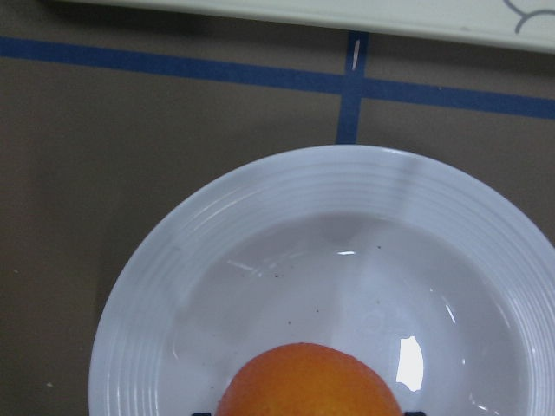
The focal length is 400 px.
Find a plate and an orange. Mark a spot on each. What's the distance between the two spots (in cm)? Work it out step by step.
Plate: pixel (378, 255), depth ≈ 19.3 cm
Orange: pixel (301, 379), depth ≈ 13.7 cm
Gap across the image ≈ 5.4 cm
Depth gap = 19.3 − 13.7 = 5.6 cm
Total distance = √(gap across the image² + depth gap²) = √(5.4² + 5.6²) = 7.8 cm
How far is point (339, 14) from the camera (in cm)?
19.5
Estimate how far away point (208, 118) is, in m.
0.206
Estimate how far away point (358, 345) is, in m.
0.203
